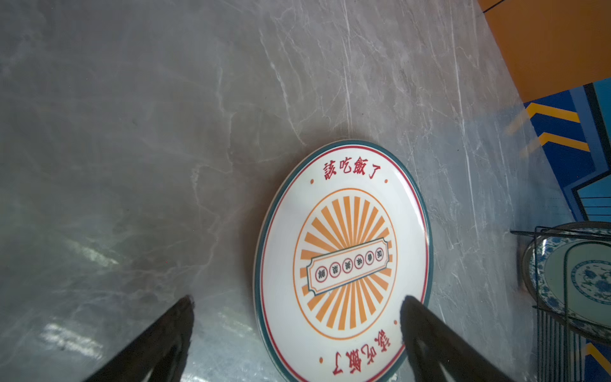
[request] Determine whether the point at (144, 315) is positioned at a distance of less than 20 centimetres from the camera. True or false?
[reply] True
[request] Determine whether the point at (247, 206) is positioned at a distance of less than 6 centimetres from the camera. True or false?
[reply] False
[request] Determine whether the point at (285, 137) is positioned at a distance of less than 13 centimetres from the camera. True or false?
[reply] False
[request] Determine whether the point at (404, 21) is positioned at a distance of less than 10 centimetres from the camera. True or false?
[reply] False
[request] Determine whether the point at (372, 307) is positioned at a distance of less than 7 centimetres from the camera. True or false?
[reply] False
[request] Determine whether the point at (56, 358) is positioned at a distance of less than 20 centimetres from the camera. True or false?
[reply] True
